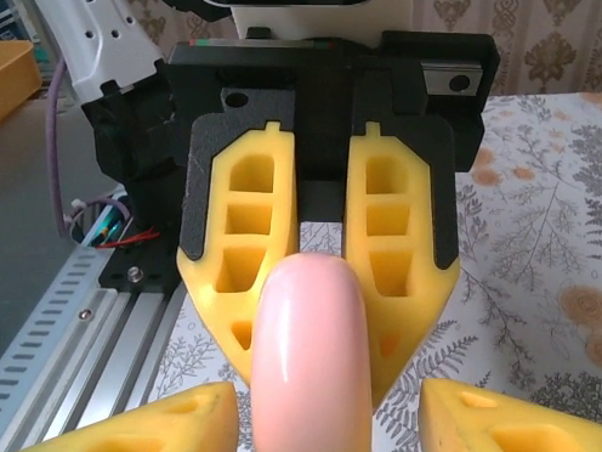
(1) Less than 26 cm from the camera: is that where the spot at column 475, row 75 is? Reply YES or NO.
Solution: YES.
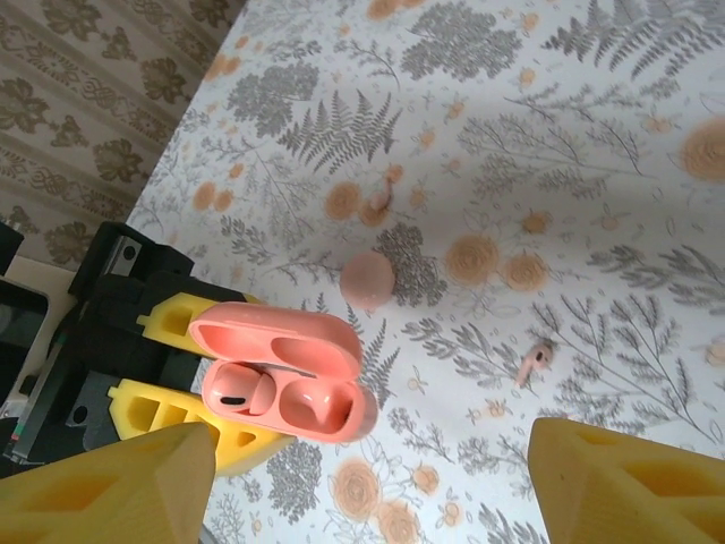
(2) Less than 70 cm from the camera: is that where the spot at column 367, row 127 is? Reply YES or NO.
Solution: YES.
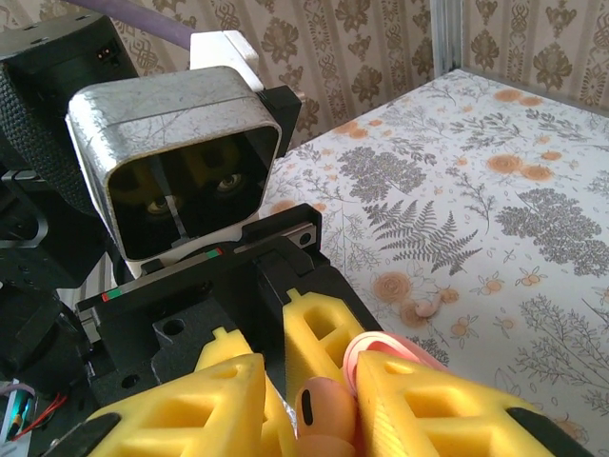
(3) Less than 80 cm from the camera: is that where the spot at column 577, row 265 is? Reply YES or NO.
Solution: YES.
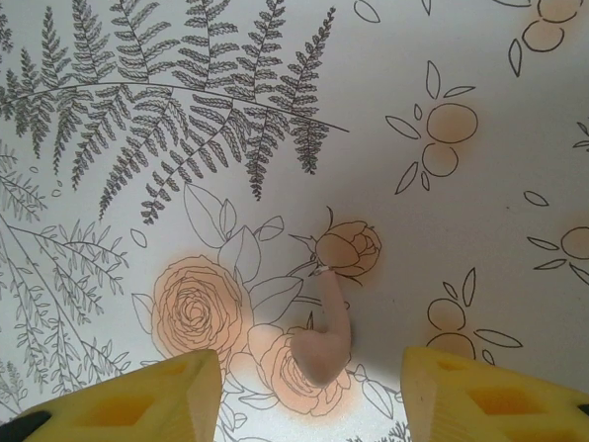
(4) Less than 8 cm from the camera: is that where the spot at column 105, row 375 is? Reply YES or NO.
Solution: NO.
